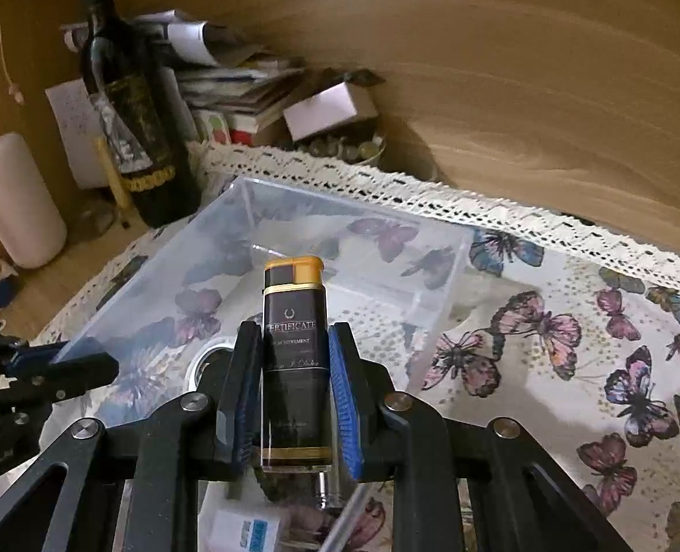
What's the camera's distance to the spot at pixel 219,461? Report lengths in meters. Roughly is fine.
0.07
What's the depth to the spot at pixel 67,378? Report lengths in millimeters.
127
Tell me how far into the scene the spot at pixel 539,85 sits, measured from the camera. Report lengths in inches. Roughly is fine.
11
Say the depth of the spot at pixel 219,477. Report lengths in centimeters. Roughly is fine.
7
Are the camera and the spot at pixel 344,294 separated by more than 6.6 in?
yes
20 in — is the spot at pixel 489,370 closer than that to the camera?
yes
